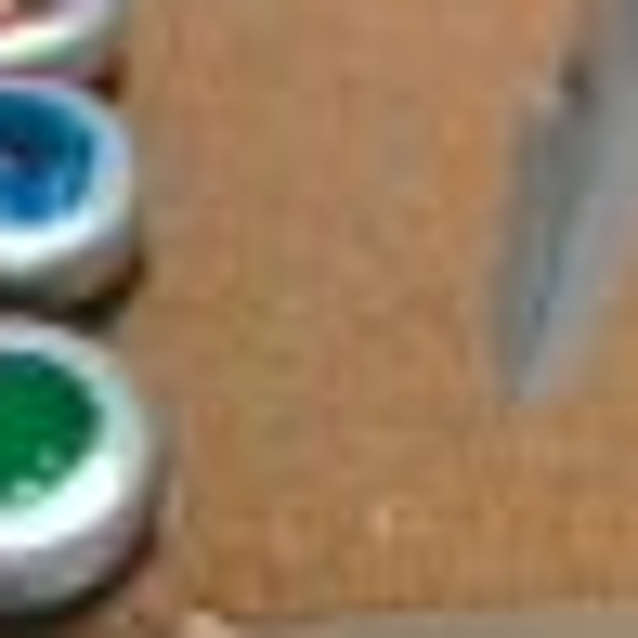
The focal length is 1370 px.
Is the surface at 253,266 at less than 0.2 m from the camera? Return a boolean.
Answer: false
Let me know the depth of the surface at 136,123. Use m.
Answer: 0.398 m
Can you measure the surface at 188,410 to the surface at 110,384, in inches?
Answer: 1.6 in
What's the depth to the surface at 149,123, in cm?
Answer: 39.9 cm
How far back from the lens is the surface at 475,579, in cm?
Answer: 32.4 cm
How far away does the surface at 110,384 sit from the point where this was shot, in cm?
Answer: 30.8 cm
